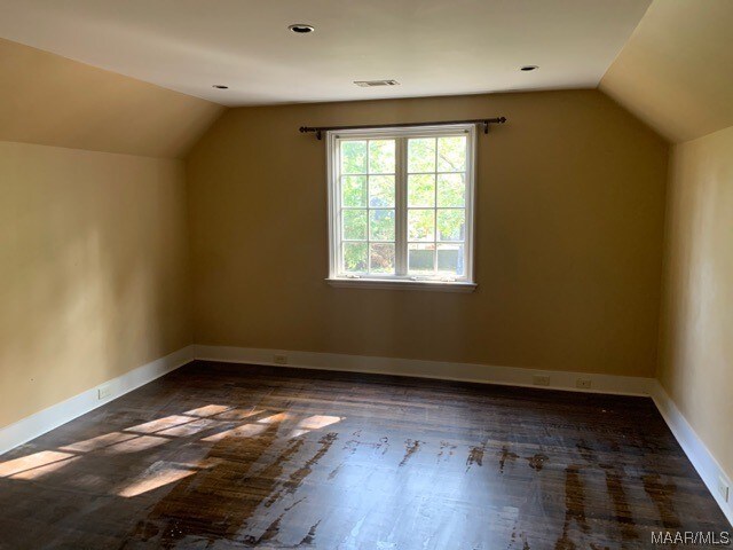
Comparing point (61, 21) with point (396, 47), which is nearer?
point (61, 21)

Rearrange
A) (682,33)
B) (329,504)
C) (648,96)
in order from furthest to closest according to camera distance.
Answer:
1. (648,96)
2. (329,504)
3. (682,33)

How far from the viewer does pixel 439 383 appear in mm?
4531

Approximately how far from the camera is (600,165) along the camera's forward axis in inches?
161

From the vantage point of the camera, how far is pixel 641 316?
13.6 ft

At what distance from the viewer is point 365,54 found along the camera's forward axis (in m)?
2.98

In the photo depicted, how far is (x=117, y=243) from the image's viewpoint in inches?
168

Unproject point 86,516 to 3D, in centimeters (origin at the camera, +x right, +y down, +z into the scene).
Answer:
(-141, 122, 266)

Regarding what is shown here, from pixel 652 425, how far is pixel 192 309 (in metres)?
4.08

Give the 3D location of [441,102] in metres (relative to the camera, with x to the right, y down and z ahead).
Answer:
(0.62, -1.42, 4.35)

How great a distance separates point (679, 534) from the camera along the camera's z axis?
2.50 metres

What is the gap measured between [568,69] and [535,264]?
154 cm

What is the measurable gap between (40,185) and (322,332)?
2.51m

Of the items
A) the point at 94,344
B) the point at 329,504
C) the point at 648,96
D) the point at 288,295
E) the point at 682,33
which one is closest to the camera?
the point at 682,33

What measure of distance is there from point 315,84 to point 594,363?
3090mm

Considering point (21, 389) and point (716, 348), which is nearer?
point (716, 348)

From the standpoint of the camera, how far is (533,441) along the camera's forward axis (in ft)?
11.3

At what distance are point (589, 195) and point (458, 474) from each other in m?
2.41

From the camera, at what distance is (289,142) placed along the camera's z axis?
4723 millimetres

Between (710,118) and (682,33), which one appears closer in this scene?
(682,33)

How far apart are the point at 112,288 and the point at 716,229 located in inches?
166

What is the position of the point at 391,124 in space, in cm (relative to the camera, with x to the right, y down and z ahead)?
(21, -127, 446)

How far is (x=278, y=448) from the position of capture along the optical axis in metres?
3.38
